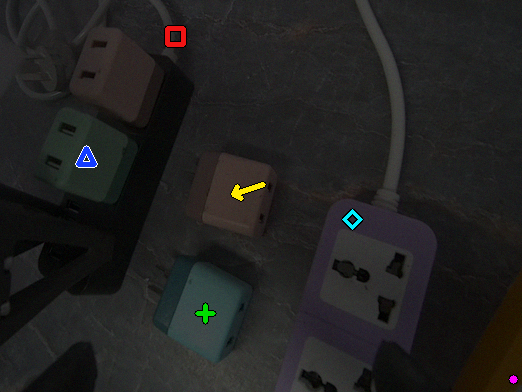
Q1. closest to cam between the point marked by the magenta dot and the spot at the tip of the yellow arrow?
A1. the point marked by the magenta dot

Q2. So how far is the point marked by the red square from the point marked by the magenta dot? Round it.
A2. 28cm

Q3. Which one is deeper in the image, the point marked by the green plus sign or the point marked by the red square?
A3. the point marked by the red square

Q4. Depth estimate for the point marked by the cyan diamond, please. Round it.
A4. 17cm

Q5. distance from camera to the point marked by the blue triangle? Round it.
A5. 17cm

